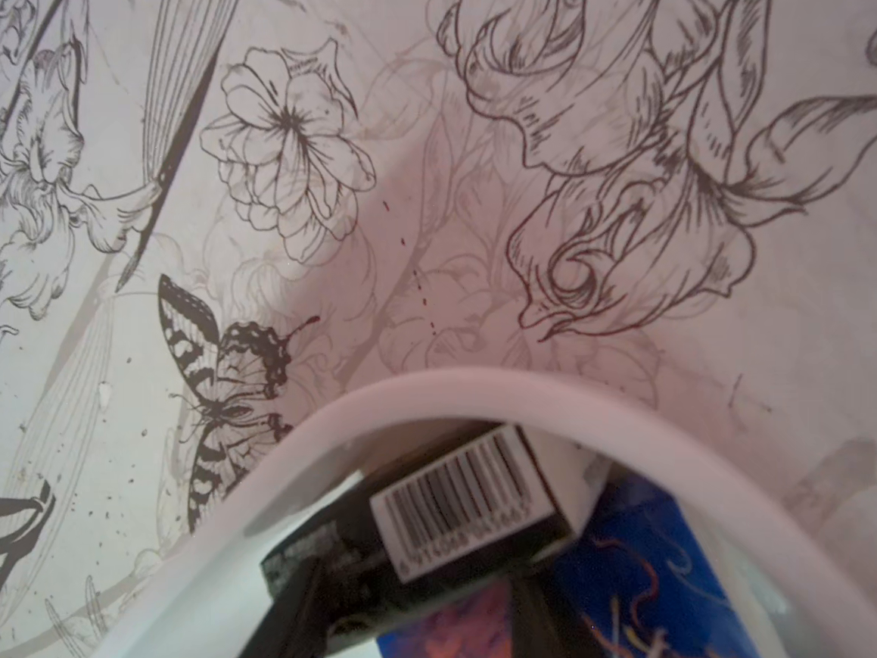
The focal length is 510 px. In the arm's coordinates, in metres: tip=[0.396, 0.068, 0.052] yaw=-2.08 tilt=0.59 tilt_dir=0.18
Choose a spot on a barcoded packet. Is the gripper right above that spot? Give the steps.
Barcoded packet: pixel (461, 503)
Going straight down, the gripper lands at: (422, 585)
Error right in the image: about 0.009 m
Error up in the image: about 0.017 m
Image right, in the arm's axes = (cos(yaw), sin(yaw)) = (cos(-2.08), sin(-2.08)) = (-0.487, -0.873)
Image up, in the arm's axes = (-sin(yaw), cos(yaw)) = (0.873, -0.487)
Move = error right * image right + error up * image up = 0.009 * (-0.487, -0.873) + 0.017 * (0.873, -0.487) = (0.010, -0.016) m
Goal = tip + move = (0.396, 0.068) + (0.010, -0.016) = (0.406, 0.052) m
Distance to move = sqrt(0.010^2 + (-0.016)^2) = 0.019 m
Lined up (within 0.02 m)? 0.019 < 0.02, so yes
